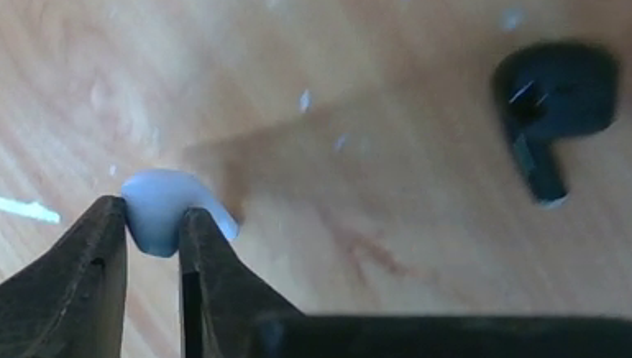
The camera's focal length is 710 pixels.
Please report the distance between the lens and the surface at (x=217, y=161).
about 16 cm
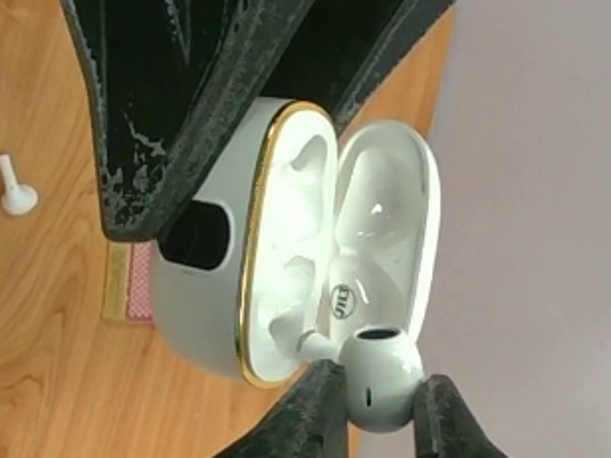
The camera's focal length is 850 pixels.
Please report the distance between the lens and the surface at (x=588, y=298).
about 66 cm
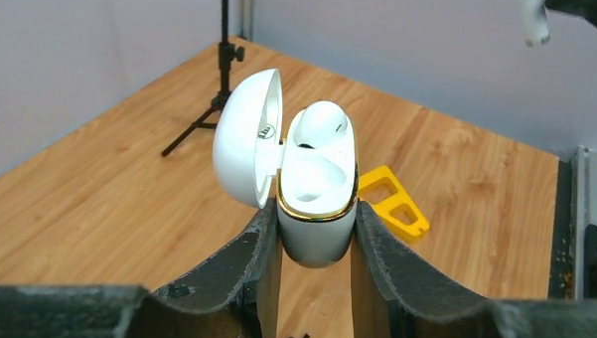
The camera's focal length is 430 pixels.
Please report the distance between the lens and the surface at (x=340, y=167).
about 12 cm
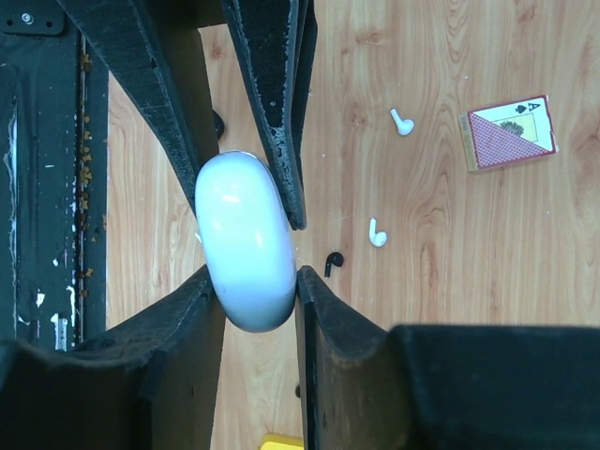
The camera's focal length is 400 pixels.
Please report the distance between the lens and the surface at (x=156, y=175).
about 43 cm
